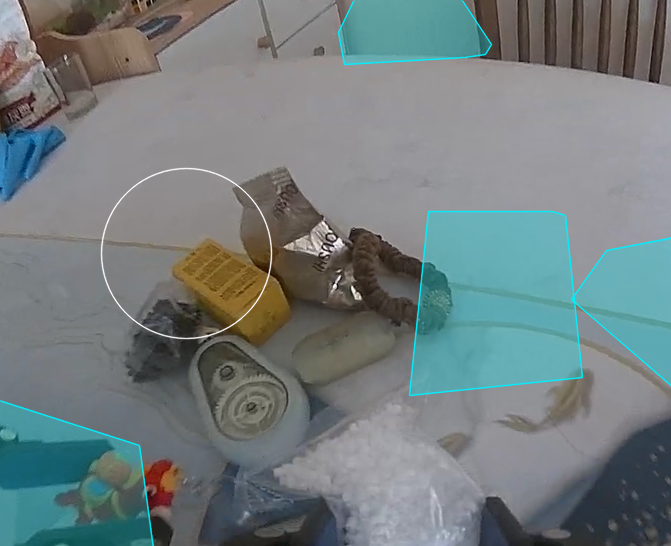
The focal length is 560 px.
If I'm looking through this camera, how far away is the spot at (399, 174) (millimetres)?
398
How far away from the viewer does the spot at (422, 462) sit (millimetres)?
140
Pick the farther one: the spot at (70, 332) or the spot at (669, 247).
spot at (70, 332)
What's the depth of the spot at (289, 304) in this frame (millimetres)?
310
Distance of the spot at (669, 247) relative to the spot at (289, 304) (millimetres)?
228
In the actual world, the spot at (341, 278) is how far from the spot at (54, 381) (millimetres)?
203
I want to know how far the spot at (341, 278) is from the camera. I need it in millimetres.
293
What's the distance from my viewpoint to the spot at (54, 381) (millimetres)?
333
